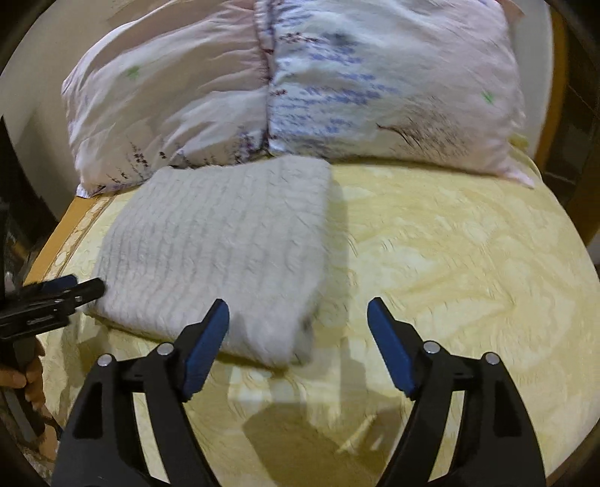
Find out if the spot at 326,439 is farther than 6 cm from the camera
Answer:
yes
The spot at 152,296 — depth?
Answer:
Depth: 14.0 cm.
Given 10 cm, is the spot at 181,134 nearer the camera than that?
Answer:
no
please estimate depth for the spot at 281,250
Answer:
Depth: 14.9 cm.
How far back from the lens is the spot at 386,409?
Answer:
11.3 cm from the camera.
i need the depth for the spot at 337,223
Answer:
About 22.3 cm from the camera.
